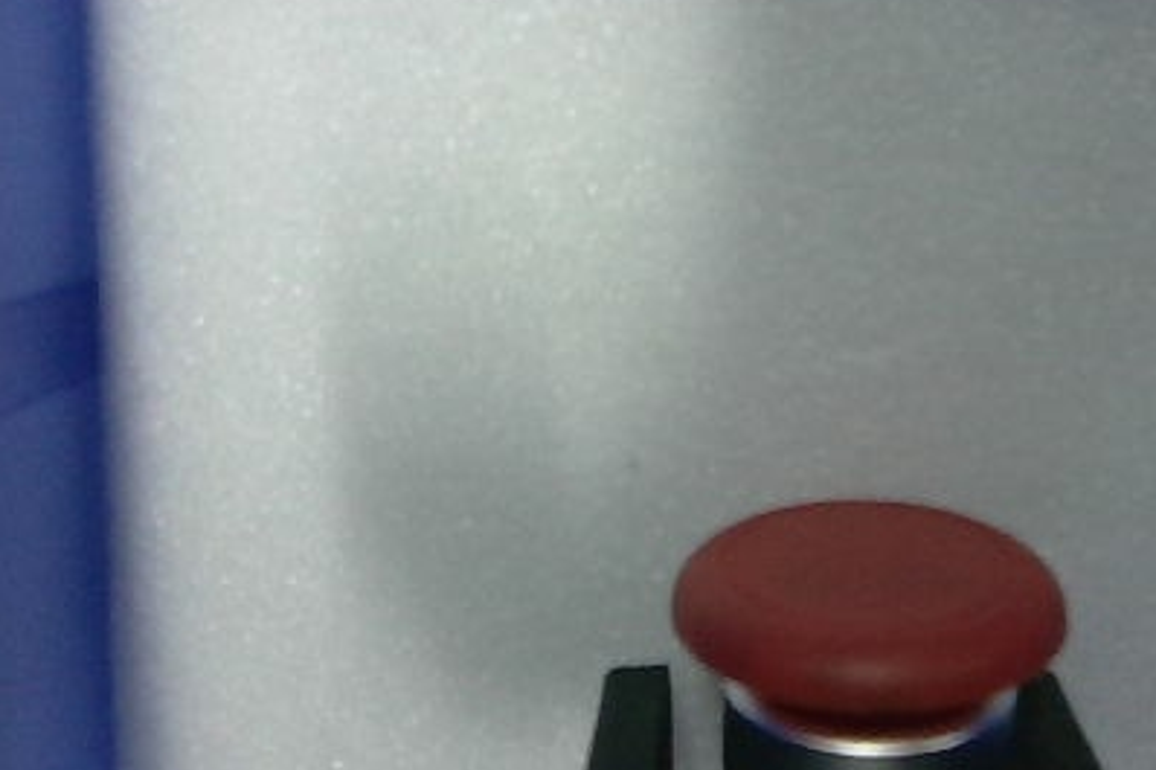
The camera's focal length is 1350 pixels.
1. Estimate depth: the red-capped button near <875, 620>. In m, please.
0.126 metres
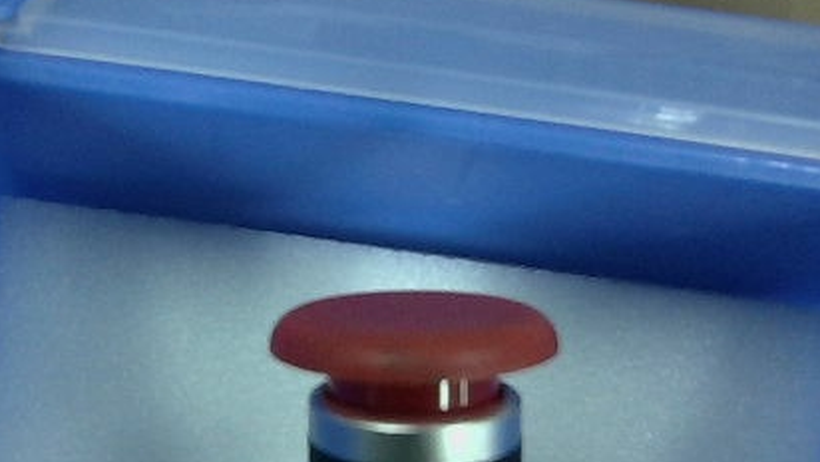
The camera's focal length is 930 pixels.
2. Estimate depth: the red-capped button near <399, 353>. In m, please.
0.133 metres
